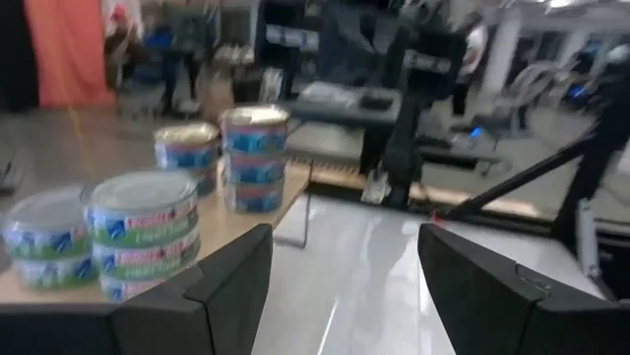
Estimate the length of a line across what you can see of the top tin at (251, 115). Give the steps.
Actual size ~ 8.2 cm
Edges: (221, 115), (288, 115)
Apparent size = 288 - 221 = 67 px
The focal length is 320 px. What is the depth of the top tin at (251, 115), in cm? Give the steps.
Distance = focal length * actual size / apparent size = 320 * 8.2 / 67 = 39.2 cm
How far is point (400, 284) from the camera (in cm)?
53.0
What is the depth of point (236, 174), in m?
0.396
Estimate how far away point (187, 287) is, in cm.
6.4
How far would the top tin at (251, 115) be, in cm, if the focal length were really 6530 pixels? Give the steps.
Distance = focal length * actual size / apparent size = 6530 * 8.2 / 67 = 799.2 cm
